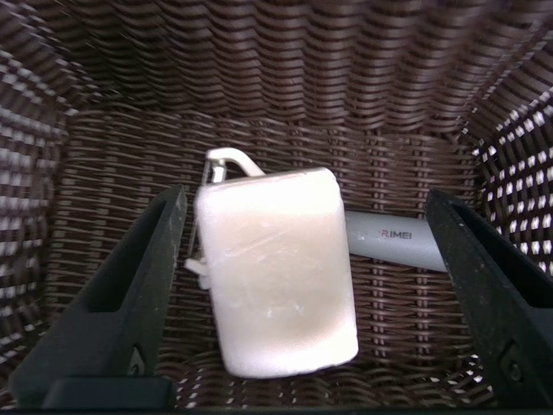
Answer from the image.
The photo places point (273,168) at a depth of 0.211 m.
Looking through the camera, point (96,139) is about 0.210 m away.
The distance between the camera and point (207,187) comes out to 0.162 m.
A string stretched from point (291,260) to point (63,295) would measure 0.126 m.
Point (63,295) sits 0.194 m from the camera.
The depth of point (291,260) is 0.158 m.
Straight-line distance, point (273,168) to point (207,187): 0.059 m.
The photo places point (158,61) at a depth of 0.180 m.
